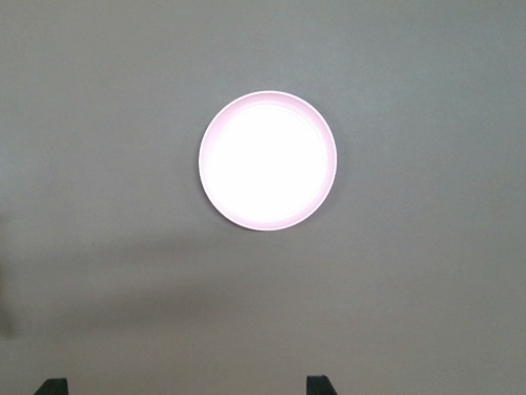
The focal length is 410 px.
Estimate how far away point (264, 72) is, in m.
0.578
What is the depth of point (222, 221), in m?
0.617
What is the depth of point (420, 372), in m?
0.646
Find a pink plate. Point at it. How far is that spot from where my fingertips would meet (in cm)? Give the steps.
Where the fingertips would meet: pixel (188, 384), depth ≈ 16.4 cm
Pink plate: pixel (269, 156), depth ≈ 59.1 cm
Ahead = object depth - fingertip depth = 59.1 - 16.4 = 42.7 cm
Right of the fingertips ≈ 9.0 cm
Down from the fingertips ≈ -17.6 cm
Distance = √(ahead² + right² + down²) = √(42.7² + 9.0² + (-17.6)²) = 47.1 cm
